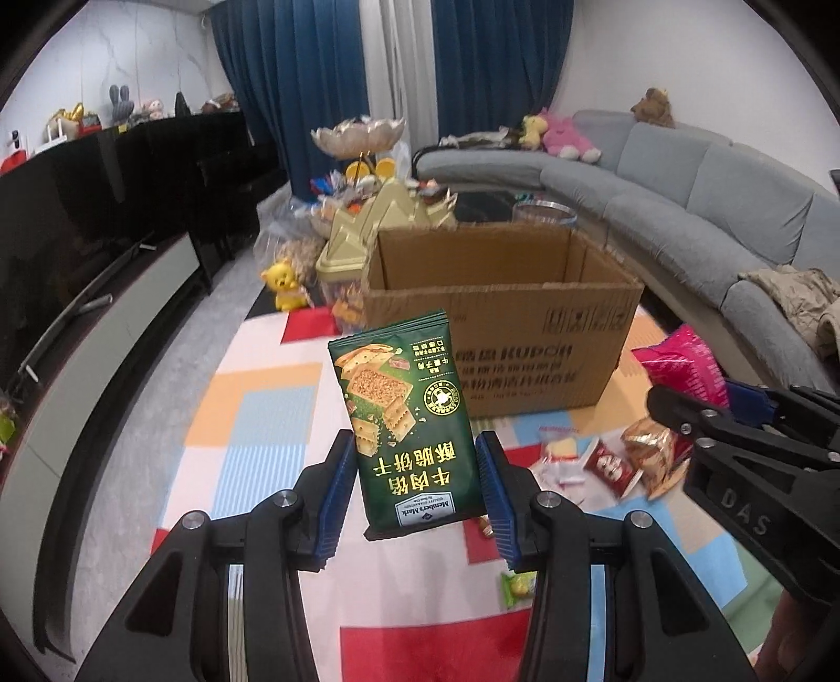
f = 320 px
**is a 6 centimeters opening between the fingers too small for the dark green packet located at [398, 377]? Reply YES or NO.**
NO

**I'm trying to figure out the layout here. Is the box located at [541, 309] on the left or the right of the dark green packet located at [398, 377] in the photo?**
right

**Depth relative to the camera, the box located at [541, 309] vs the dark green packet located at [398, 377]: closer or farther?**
farther

